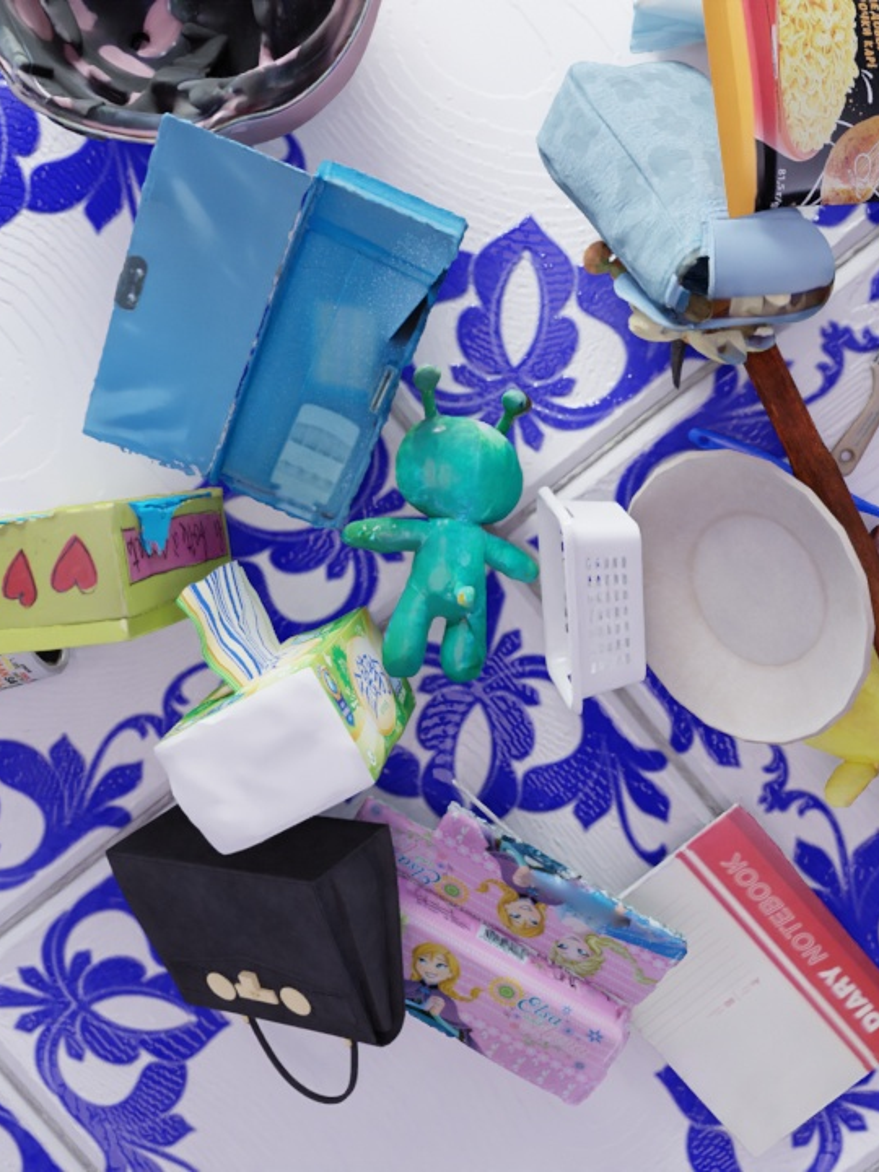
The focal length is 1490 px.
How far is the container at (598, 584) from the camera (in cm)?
93.0
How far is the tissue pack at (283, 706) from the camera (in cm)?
88.9
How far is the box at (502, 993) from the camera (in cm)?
96.5
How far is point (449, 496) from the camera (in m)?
0.893
